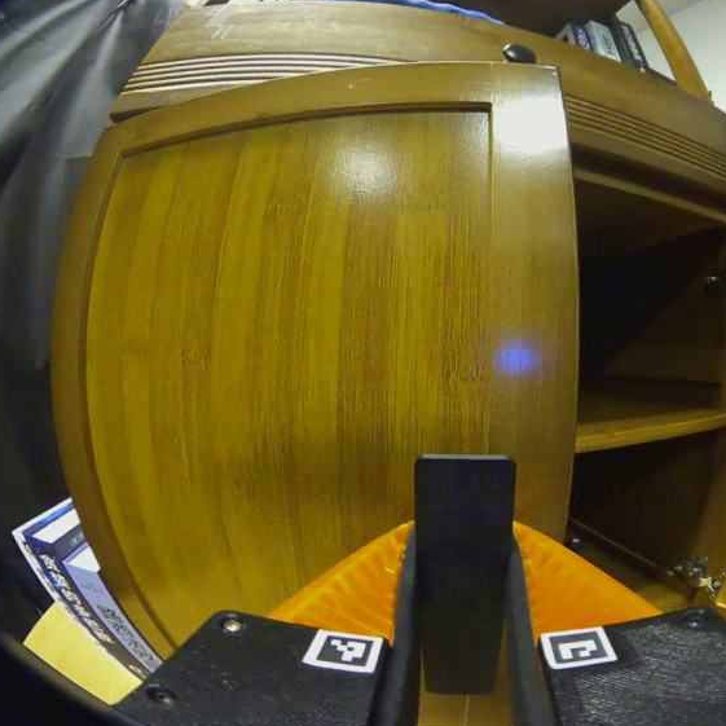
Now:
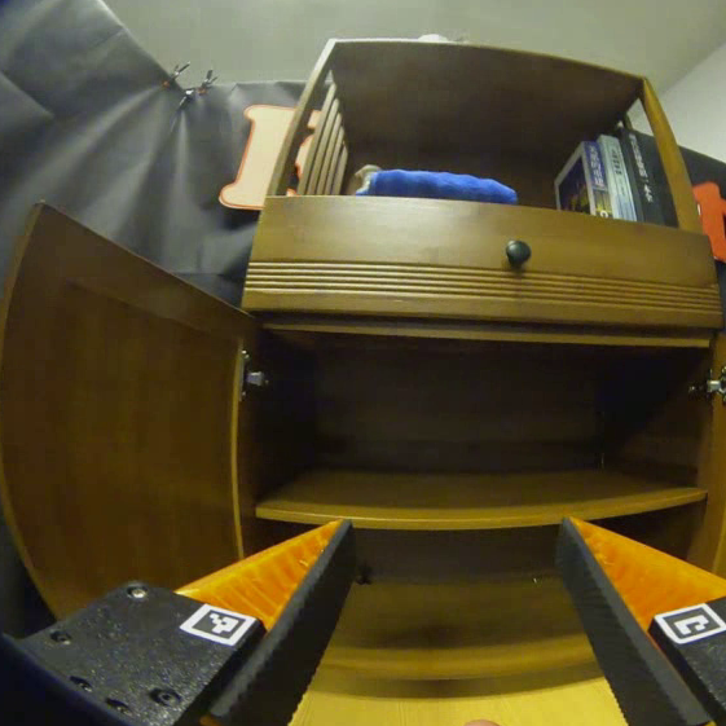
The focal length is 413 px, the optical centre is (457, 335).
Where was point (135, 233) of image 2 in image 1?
[37, 116]
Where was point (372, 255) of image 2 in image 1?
[313, 45]
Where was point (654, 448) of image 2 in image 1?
[653, 365]
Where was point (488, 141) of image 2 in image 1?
hidden
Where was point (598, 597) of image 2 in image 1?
on the gripper
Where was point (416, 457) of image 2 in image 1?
hidden
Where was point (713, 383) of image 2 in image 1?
out of view
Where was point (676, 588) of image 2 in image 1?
on the gripper
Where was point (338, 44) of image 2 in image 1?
out of view
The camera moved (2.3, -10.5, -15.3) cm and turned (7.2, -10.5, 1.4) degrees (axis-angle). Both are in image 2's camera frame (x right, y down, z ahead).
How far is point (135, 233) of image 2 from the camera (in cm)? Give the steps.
Match in image 1: (37, 116)
Lens distortion: too large to triangulate
Depth ~ 59.0 cm
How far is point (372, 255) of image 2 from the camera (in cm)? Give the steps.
Match in image 1: (313, 45)
Lens distortion: too large to triangulate
Depth ~ 40.0 cm
